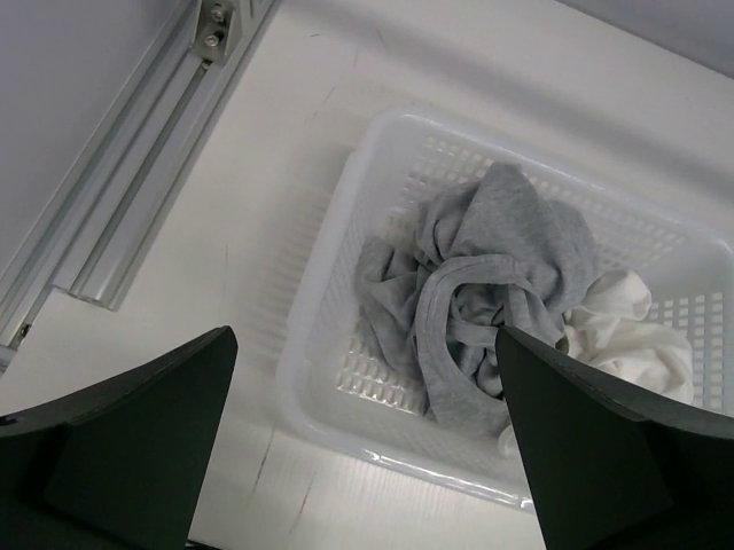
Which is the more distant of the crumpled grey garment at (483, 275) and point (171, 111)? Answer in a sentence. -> Point (171, 111) is deeper.
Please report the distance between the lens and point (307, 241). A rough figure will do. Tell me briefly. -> Around 418 mm.
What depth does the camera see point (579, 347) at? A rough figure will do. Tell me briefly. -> 380 mm from the camera.
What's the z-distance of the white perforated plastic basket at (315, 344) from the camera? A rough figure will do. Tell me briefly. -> 318 mm from the camera.
